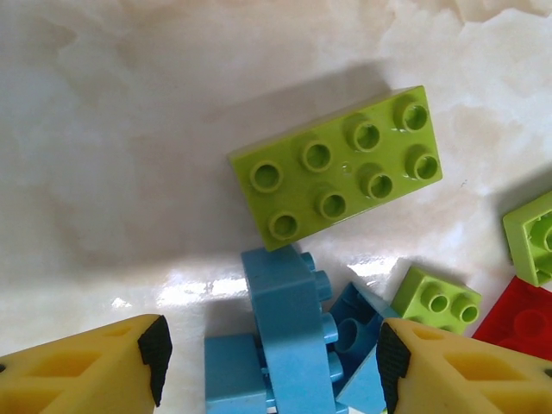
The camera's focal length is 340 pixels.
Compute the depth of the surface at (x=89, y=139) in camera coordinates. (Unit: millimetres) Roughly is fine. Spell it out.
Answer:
One hundred seven millimetres
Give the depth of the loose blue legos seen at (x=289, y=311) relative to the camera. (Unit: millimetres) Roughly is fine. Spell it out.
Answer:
One hundred millimetres
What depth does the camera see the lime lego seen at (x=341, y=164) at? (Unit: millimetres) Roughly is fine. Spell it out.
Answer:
One hundred four millimetres
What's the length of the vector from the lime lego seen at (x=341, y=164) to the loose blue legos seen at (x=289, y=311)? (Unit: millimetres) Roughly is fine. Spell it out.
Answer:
Forty-seven millimetres
